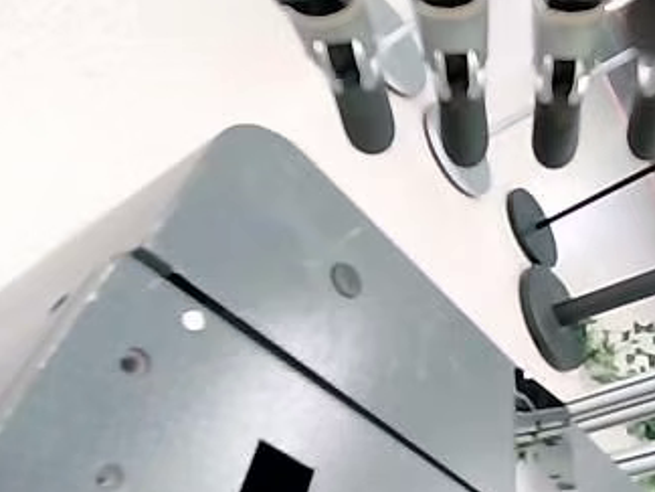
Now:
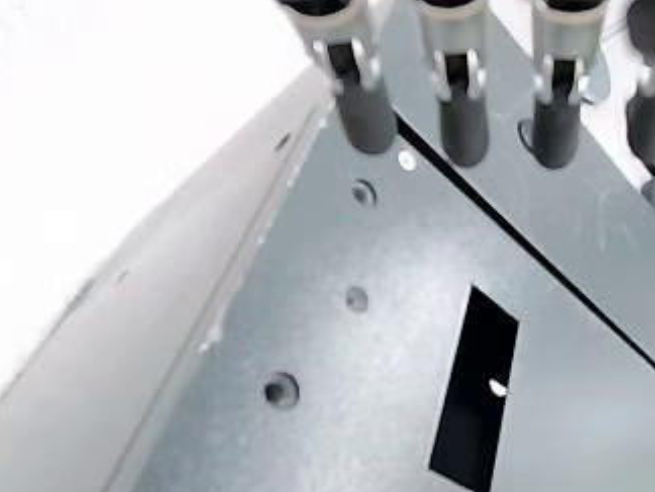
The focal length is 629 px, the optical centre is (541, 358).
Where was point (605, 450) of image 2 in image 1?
out of view
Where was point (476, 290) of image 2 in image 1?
[263, 444]
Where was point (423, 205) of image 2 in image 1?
[207, 364]
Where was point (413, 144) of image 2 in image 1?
[201, 301]
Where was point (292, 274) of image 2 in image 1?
[31, 461]
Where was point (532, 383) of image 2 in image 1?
out of view
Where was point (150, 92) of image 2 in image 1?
out of view
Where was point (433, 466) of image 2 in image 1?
out of view
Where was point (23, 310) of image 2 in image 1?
out of view
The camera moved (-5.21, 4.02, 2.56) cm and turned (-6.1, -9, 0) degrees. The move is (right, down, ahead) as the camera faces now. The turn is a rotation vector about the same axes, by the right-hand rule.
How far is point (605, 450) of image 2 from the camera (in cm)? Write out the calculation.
Same point in image 1: out of view, so can't triangulate
Depth by eye ~ 34.2 cm
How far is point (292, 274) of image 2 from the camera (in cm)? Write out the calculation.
Same point in image 1: (31, 461)
Lens distortion: small
Corrected for the turn = (31, 461) rotated by (6.1, 9, 0) degrees = (182, 386)
Shift in y = 386 - 274 = 112 px
Pixels from centre = 386 - 358 = 28 px
Depth = (focal length * move down - pixels from centre * move ahead) / shift = (629 * 4.02 - 28 * 2.56) / 112 = (2528.58 - 71.68) / 112 = 2456.9 / 112 = 21.9 cm
